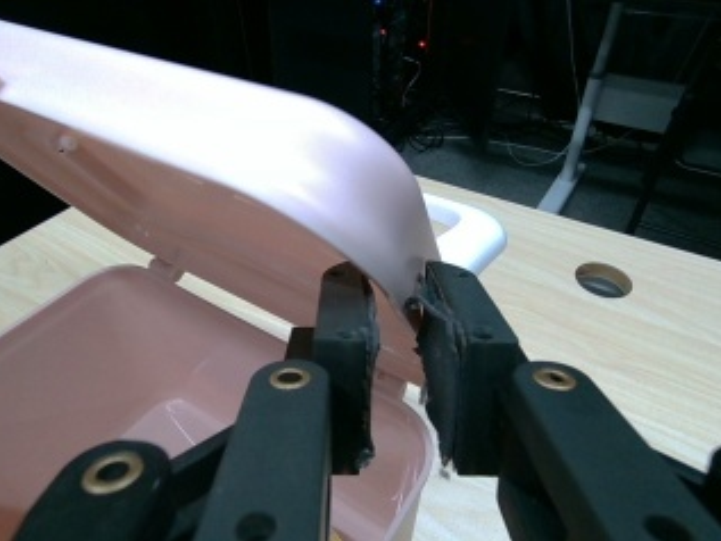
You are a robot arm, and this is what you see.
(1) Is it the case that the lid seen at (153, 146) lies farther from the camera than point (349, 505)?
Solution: No.
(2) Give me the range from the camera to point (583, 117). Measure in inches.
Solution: Close to 61.4 inches.
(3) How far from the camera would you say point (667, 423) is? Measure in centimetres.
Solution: Depth: 34.8 centimetres.
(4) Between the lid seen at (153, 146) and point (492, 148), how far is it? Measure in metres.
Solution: About 2.010 metres, straight-line.
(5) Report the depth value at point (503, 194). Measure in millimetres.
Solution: It's about 1724 millimetres away.
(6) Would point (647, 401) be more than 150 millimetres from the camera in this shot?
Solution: Yes.
